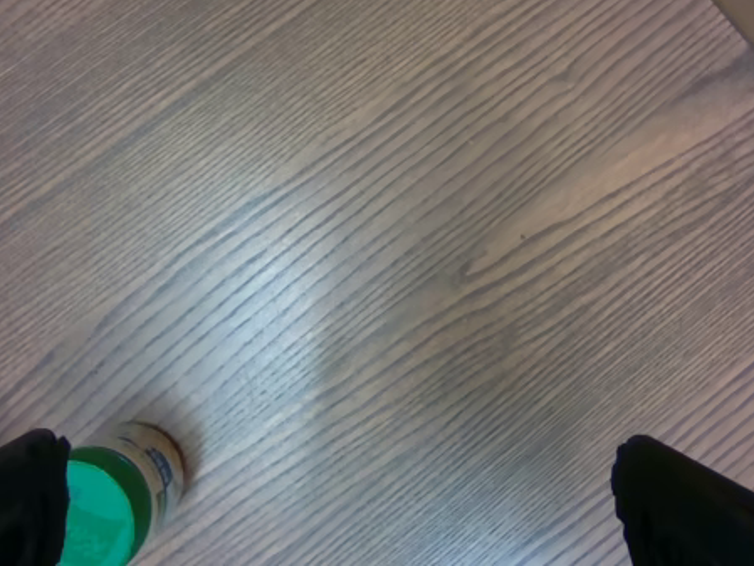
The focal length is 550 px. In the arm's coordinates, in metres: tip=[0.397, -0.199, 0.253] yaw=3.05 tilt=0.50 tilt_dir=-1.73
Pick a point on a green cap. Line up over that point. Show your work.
Green cap: at (99, 529)
Where the gripper would land: (340, 344)
Gap right in the image ≈ -0.117 m
Gap up in the image ≈ -0.084 m
Image right, in the arm's axes = (cos(yaw), sin(yaw)) = (cos(3.05), sin(3.05)) = (-0.996, 0.091)
Image up, in the arm's axes = (-sin(yaw), cos(yaw)) = (-0.091, -0.996)
Move = gap right × image right + gap up × image up = -0.117 × (-0.996, 0.091) + (-0.084) × (-0.091, -0.996) = (0.124, 0.073) m
New position = tip + move = (0.397, -0.199) + (0.124, 0.073) = (0.521, -0.126) m
Distance to move = √(0.124² + 0.073²) = 0.144 m
Already lined up (within 0.02 m)? 0.144 ≥ 0.02, so no
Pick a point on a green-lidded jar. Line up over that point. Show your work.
Green-lidded jar: at (126, 471)
Where the gripper would land: (340, 344)
Gap right in the image ≈ -0.109 m
Gap up in the image ≈ -0.059 m
Image right, in the arm's axes = (cos(yaw), sin(yaw)) = (cos(3.05), sin(3.05)) = (-0.996, 0.091)
Image up, in the arm's axes = (-sin(yaw), cos(yaw)) = (-0.091, -0.996)
Move = gap right × image right + gap up × image up = -0.109 × (-0.996, 0.091) + (-0.059) × (-0.091, -0.996) = (0.114, 0.049) m
New position = tip + move = (0.397, -0.199) + (0.114, 0.049) = (0.511, -0.150) m
Distance to move = √(0.114² + 0.049²) = 0.124 m
Already lined up (within 0.02 m)? 0.124 ≥ 0.02, so no
